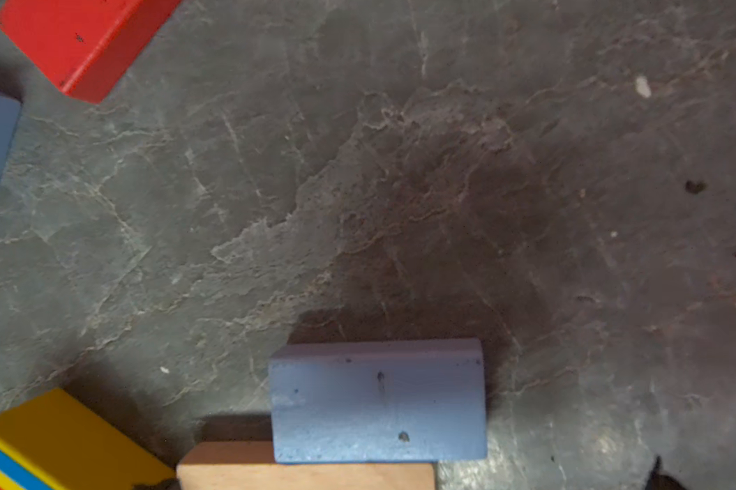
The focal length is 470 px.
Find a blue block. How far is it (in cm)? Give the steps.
Pixel: (368, 401)
Edge pixels: (272, 406), (485, 398)
Apparent size = √((485 - 272)² + (406 - 398)²) = 213 px
True size ≈ 5.9 cm
Depth = focal length · true size / apparent size = 470 · 5.9 / 213 = 13.0 cm
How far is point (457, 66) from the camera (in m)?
0.138
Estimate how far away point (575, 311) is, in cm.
13.8
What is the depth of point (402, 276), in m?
0.142
